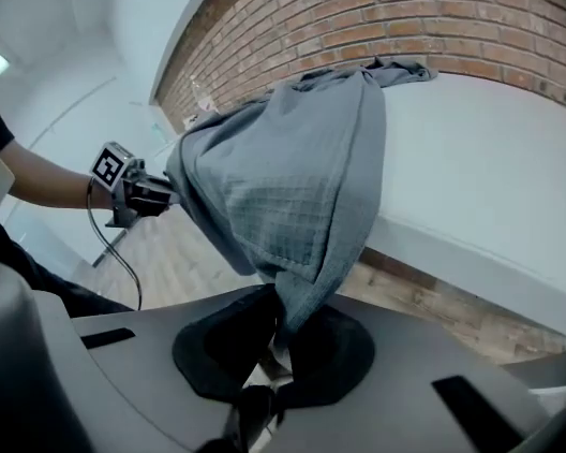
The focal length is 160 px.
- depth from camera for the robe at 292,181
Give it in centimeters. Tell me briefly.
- The robe at 292,181 is at a depth of 7 centimeters.
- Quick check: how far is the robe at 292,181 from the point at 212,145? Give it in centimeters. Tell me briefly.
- Between the robe at 292,181 and the point at 212,145, the distance is 16 centimeters.
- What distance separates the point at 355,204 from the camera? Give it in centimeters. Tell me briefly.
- Relative to the camera, the point at 355,204 sits at a depth of 6 centimeters.
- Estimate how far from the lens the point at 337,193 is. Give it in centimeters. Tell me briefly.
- From the lens, the point at 337,193 is about 6 centimeters away.
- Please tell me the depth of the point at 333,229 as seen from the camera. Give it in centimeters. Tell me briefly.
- The point at 333,229 is at a depth of 6 centimeters.
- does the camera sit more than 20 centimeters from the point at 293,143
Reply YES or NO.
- NO
